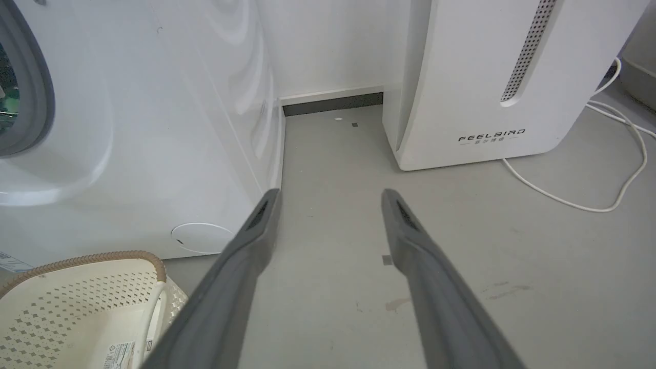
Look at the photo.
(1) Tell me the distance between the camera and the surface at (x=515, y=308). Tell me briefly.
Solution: Around 404 mm.
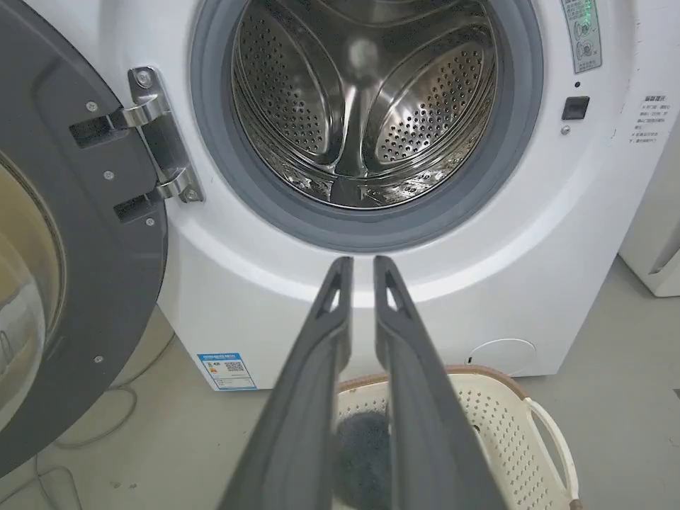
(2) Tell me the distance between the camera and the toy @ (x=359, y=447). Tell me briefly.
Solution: Around 462 mm.
